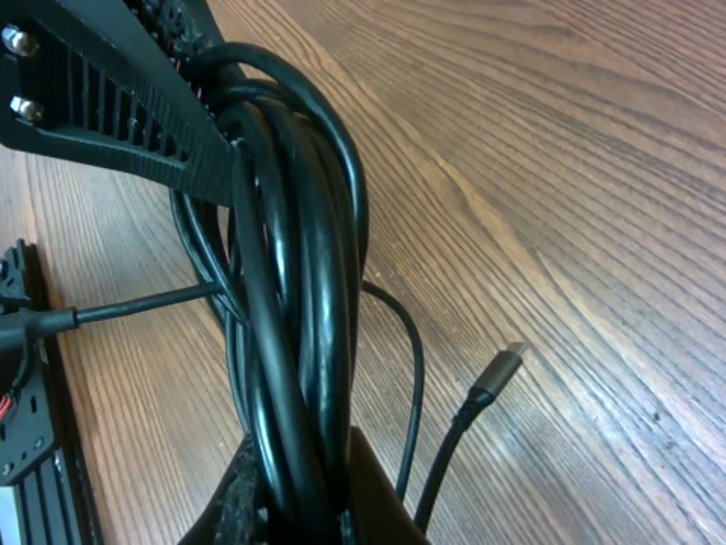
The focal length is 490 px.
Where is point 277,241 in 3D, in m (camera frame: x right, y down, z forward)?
(-0.015, -0.005, 0.084)

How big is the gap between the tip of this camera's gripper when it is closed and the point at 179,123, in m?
0.08

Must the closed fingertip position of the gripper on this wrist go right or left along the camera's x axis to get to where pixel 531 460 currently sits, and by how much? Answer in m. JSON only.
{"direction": "right", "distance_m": 0.095}

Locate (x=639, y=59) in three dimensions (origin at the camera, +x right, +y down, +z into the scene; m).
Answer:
(0.169, -0.131, 0.315)

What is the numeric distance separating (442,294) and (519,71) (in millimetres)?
166

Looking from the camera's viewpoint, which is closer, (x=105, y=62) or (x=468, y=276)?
(x=105, y=62)

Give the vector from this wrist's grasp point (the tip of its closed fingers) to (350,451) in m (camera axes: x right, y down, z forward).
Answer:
(0.006, -0.005, -0.015)

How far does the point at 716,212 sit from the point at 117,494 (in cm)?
43.0

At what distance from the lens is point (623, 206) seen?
0.29 metres

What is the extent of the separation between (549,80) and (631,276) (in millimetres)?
143

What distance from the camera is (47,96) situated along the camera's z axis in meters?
0.12

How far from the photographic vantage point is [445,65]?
37.1cm

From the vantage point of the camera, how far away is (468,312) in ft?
0.99

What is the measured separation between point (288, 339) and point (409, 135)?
308 millimetres

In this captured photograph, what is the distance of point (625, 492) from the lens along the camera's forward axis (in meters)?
0.24

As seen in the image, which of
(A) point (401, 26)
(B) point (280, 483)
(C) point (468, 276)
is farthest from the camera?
(A) point (401, 26)

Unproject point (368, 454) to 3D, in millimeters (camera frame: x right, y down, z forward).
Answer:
(1, 29, 79)

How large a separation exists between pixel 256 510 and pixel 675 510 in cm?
24.5

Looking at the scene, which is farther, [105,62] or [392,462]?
[392,462]

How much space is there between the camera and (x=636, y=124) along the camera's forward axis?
0.30 metres

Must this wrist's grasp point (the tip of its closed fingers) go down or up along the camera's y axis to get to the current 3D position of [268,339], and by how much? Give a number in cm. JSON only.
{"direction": "up", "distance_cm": 2.4}

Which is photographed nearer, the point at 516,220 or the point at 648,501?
the point at 648,501

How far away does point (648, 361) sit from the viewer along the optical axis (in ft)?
0.85

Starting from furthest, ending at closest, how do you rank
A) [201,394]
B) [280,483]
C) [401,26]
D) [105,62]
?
[401,26], [201,394], [105,62], [280,483]

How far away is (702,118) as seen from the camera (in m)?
0.29

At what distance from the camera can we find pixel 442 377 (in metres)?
0.29

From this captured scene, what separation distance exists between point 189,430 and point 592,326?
27.6cm
